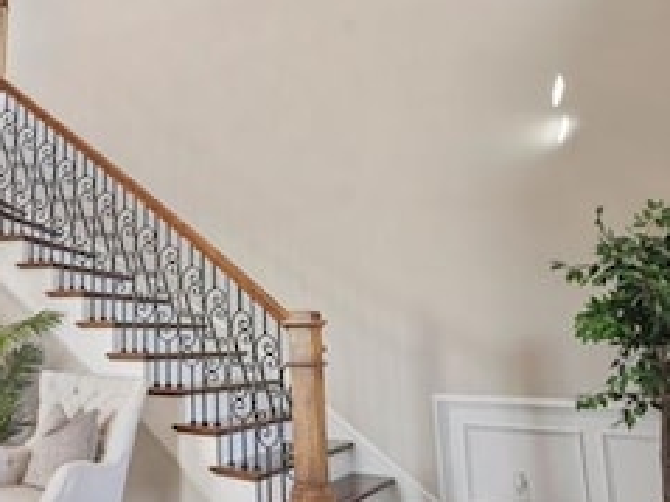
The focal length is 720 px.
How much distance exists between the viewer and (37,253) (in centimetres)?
438

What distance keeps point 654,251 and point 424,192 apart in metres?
1.37

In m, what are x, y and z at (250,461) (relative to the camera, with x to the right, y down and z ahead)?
(-0.49, 1.08, 3.89)

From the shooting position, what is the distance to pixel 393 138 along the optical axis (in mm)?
4981

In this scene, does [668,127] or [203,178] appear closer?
[668,127]

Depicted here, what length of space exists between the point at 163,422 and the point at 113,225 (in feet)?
6.28

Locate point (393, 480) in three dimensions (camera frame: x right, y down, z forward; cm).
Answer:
(26, 134, 469)

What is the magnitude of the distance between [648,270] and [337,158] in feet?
6.47

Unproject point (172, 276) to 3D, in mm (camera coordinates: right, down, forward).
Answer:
(-1194, 178, 5086)

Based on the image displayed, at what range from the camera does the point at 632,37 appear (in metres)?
4.60

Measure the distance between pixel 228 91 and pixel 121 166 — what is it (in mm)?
1077

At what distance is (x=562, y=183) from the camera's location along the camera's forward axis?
4.65 meters

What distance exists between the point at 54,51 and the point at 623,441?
501 cm

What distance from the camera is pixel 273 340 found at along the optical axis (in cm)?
482

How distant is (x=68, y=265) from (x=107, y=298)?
0.55m

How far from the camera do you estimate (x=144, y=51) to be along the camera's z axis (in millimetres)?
5739

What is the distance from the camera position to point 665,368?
3921 millimetres

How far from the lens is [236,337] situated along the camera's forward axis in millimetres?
4703

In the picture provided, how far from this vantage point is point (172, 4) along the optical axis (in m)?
5.72
